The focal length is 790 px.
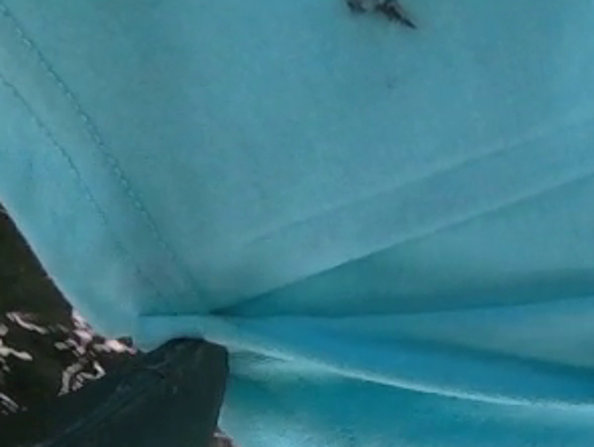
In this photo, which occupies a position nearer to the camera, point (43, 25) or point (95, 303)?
point (43, 25)

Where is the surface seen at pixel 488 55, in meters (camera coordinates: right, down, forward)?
(0.030, -0.027, 0.123)

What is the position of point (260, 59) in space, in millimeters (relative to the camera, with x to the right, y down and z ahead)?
(-5, -26, 129)

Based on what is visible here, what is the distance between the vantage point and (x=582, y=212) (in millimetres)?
132

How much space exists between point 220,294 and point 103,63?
4.4 cm

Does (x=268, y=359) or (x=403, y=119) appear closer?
(x=403, y=119)

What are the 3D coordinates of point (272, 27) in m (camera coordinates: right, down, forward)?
(-0.003, -0.031, 0.126)

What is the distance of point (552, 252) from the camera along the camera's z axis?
0.14 metres

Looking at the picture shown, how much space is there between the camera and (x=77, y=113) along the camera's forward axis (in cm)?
13.6

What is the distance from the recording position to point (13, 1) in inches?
5.02

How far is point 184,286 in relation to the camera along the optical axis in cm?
14.7

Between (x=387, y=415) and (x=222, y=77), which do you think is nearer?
(x=222, y=77)

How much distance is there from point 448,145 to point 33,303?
0.08m

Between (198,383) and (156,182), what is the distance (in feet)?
0.12

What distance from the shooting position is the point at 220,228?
0.14 m

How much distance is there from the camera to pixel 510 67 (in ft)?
0.40

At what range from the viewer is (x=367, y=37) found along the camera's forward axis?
0.12 meters

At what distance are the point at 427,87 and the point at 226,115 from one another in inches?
1.31

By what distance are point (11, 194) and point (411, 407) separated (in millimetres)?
82

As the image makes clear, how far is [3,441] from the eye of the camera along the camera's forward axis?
3.73 inches

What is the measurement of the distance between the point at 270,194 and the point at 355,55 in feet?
0.09
